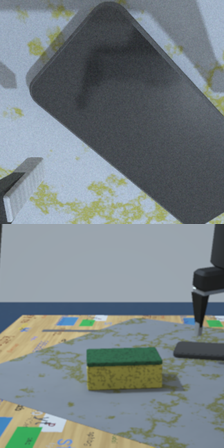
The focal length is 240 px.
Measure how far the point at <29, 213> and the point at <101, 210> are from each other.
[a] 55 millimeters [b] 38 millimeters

a

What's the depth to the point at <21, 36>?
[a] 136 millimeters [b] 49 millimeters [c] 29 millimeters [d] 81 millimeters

a

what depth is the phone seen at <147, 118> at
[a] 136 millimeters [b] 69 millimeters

a

